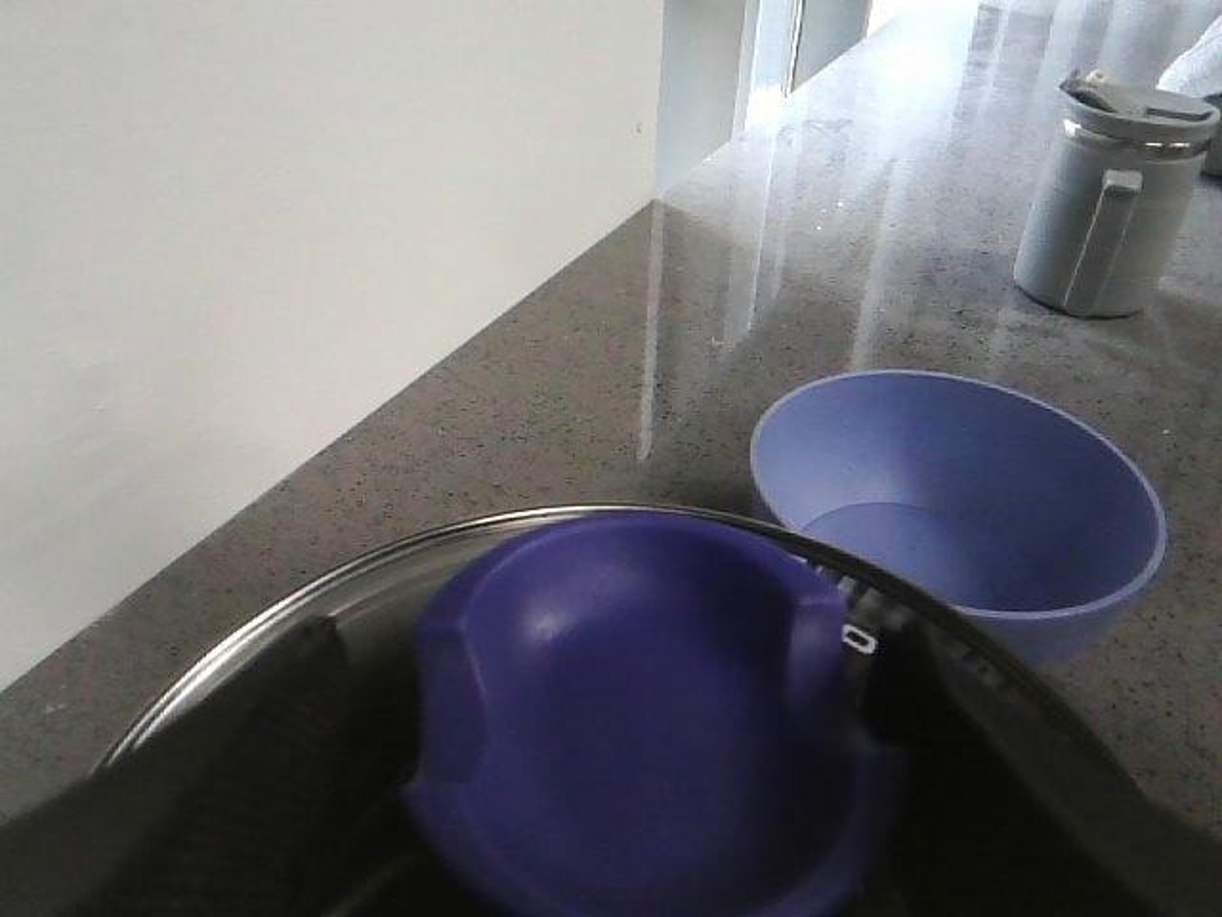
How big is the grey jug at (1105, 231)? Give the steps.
Real span: about 14.3 cm
Endpoints: (1083, 315), (1144, 88)
Apparent span = sqrt((1144 - 1083)^2 + (315 - 88)^2) = 235 px
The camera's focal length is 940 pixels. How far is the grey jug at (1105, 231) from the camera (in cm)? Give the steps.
Depth = focal length * real span / apparent span = 940 * 14.3 / 235 = 57.2 cm
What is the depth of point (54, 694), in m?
0.337
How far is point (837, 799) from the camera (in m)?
0.109
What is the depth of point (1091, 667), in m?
0.370
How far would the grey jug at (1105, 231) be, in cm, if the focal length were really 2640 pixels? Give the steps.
Depth = focal length * real span / apparent span = 2640 * 14.3 / 235 = 160.6 cm
